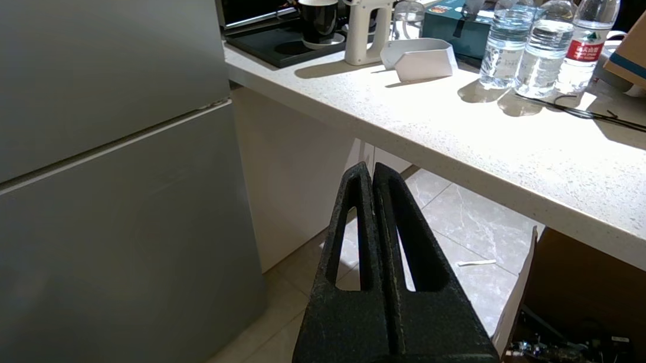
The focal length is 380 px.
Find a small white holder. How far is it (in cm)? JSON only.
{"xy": [420, 58], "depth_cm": 71.7}
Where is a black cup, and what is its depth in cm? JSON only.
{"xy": [317, 7], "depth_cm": 80.6}
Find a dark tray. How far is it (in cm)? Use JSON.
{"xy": [270, 42], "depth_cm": 88.1}
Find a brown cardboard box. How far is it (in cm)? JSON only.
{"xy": [585, 287], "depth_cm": 109.4}
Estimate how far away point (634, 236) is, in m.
0.411
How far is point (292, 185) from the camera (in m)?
1.209
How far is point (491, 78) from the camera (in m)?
0.705
